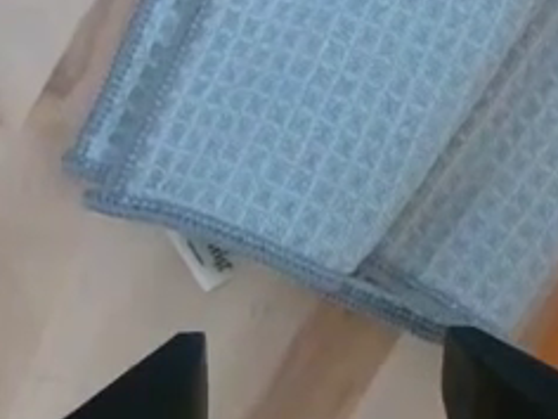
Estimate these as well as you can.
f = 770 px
Looking through the camera, the spot at column 8, row 294 is about 23.1 cm away.
Looking through the camera, the spot at column 180, row 254 is about 23.2 cm away.
Looking through the camera, the spot at column 197, row 261 is about 23.3 cm away.
Looking through the camera, the spot at column 114, row 102 is about 22.6 cm away.
